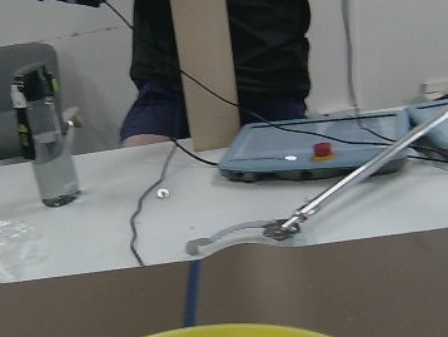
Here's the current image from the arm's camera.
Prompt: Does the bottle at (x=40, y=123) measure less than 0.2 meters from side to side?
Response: yes

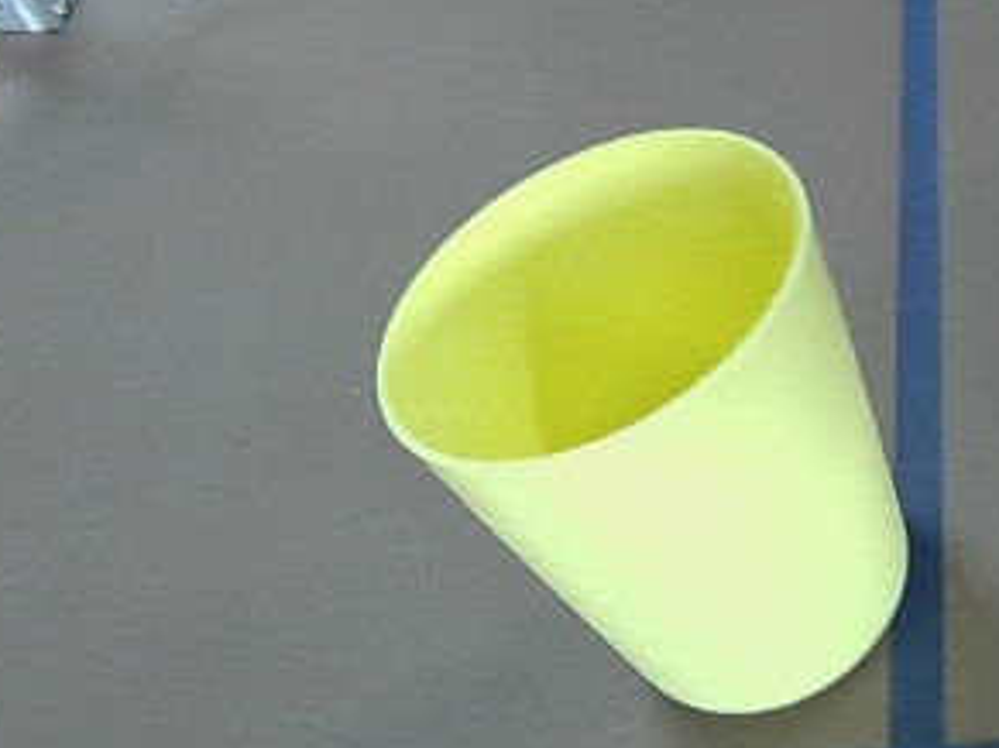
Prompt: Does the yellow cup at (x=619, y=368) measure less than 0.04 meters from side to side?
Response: no

